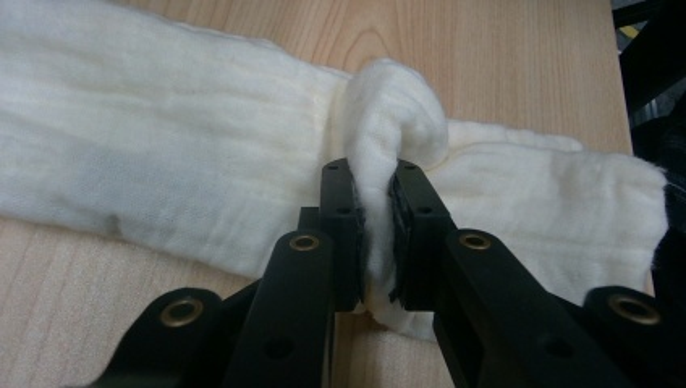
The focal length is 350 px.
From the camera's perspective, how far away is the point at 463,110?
134mm

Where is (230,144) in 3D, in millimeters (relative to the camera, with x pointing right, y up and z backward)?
(-31, 14, -98)

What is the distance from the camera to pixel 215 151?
9.6cm

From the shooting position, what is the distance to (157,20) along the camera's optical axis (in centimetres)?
10.4

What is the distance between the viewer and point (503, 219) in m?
0.106

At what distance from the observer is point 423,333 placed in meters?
0.101

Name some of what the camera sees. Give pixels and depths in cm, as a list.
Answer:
- cloth [164, 162]: 9.3 cm
- fabric [372, 243]: 8.9 cm

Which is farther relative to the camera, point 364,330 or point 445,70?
point 445,70

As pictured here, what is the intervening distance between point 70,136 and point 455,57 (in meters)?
0.134

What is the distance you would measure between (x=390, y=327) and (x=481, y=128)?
7.0cm

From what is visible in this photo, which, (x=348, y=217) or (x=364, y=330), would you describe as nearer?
(x=348, y=217)

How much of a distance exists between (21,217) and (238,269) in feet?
0.194

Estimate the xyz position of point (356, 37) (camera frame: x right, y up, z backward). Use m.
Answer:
(0.006, 0.061, -0.136)

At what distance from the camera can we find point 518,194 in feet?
0.352

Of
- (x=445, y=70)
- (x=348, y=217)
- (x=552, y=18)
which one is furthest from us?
(x=552, y=18)

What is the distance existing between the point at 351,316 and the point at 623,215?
0.086m

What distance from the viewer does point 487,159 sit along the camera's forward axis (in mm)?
109

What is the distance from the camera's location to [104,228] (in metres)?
0.092
